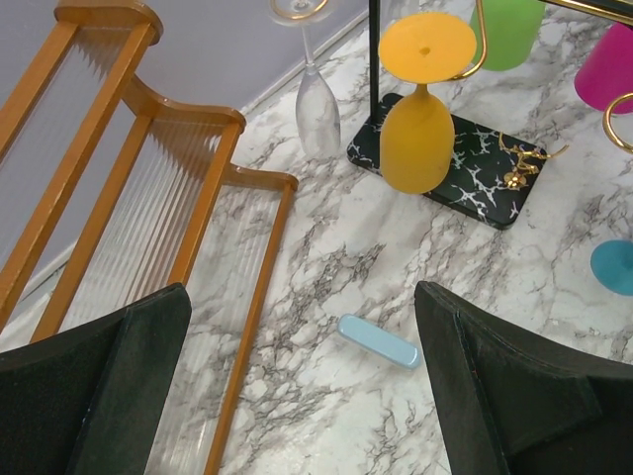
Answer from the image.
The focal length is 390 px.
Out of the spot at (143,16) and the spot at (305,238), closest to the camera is the spot at (143,16).
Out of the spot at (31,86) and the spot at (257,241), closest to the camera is the spot at (31,86).
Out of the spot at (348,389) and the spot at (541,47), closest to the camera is the spot at (348,389).
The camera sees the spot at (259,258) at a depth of 569mm.
